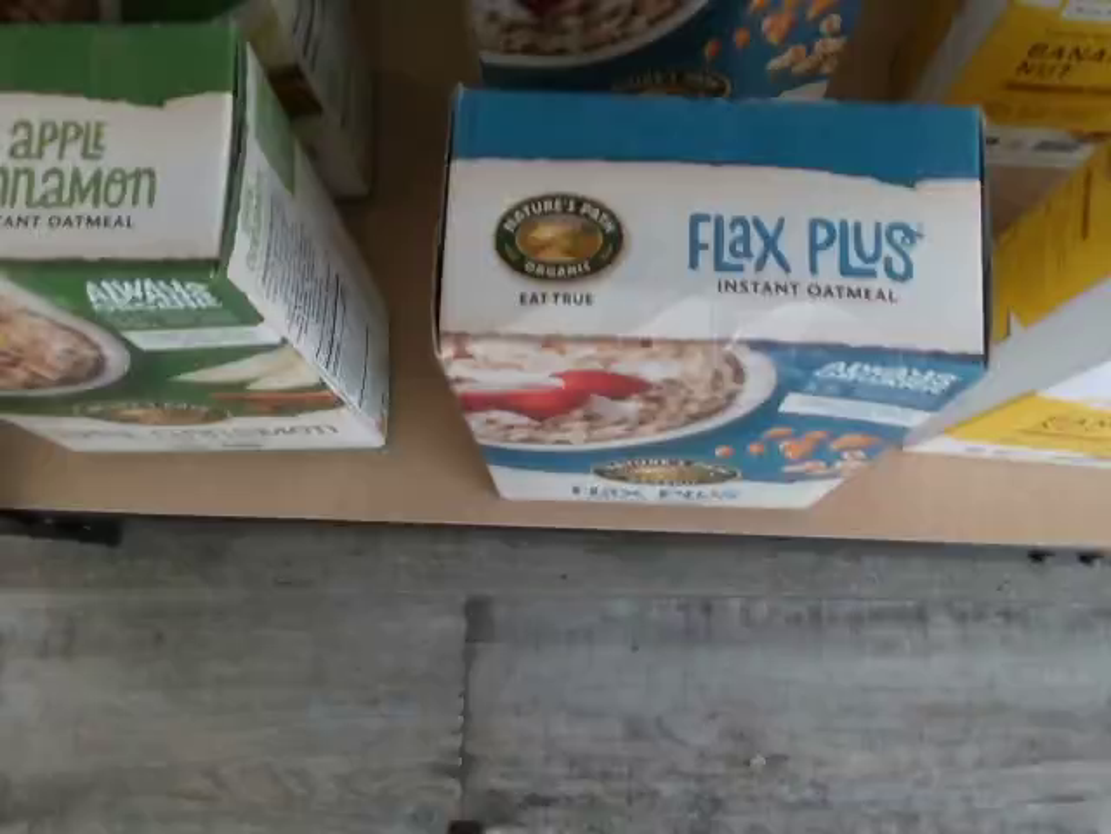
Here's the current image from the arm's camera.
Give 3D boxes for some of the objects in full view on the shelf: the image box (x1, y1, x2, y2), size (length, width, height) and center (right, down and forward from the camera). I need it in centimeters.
- blue oatmeal box: [437, 90, 986, 507]; [11.9, 7.6, 20.6]; [3.7, -1.7, 33.4] cm

